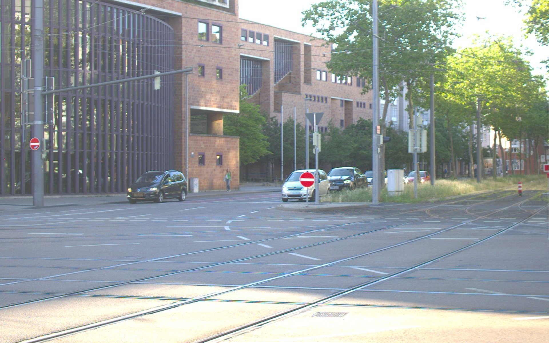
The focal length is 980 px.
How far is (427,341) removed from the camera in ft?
29.8

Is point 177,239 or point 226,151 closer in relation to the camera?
point 177,239

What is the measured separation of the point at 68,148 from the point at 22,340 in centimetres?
4823

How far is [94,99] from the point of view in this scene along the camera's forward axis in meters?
58.0

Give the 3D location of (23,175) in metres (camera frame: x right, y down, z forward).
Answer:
(-13.81, 0.39, 54.41)

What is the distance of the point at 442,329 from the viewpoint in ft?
31.8

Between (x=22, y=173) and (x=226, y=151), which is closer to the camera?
(x=22, y=173)

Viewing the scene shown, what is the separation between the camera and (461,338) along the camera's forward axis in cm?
918

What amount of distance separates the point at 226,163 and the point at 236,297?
2494 inches

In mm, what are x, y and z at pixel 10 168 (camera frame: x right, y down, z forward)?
(-14461, 28, 54002)

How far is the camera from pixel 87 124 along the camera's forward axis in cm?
5757

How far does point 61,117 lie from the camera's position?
158 ft

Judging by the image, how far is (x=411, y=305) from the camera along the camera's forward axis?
11552 mm

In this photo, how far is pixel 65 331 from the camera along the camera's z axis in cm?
984

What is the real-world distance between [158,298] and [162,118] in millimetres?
53290

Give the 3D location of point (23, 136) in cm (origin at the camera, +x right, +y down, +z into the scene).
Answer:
(-1384, -174, 5447)

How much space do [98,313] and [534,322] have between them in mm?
4796

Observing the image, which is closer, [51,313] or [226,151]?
[51,313]

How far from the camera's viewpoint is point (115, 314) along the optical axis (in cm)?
1105

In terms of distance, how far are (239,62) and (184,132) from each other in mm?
8780

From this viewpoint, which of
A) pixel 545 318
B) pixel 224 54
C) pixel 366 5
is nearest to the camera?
pixel 545 318

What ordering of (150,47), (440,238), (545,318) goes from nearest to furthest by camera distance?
(545,318), (440,238), (150,47)

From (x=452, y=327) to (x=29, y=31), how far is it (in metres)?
48.4
